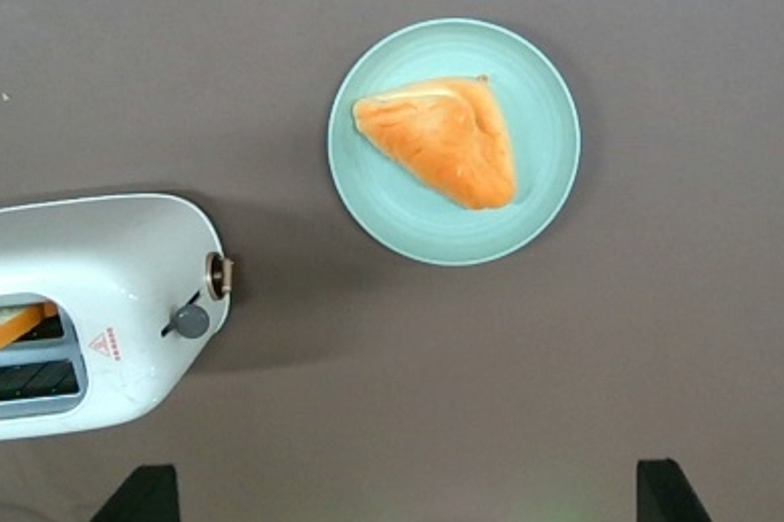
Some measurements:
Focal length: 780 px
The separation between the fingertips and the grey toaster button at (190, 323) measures 0.42 m.
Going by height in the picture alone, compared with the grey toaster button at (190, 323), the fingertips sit lower.
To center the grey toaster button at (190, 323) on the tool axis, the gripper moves 0.18 m to the left and 0.09 m down.
